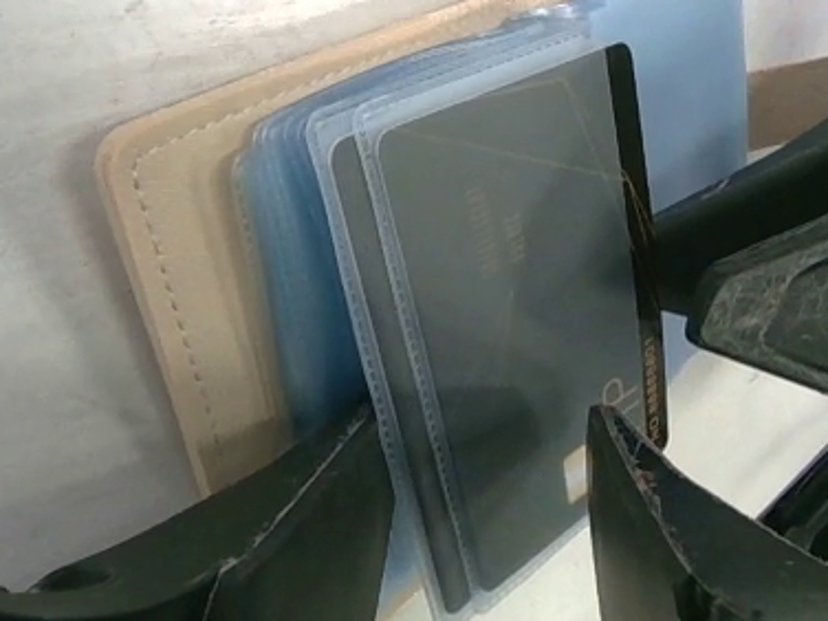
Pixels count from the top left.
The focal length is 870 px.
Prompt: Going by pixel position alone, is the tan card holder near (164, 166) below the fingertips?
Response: no

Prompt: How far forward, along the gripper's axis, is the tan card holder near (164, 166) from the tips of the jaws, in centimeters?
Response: 1.0 cm

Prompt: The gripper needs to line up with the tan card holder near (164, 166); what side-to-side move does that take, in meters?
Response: 0.044 m left

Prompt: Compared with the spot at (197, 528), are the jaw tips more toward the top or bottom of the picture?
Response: top

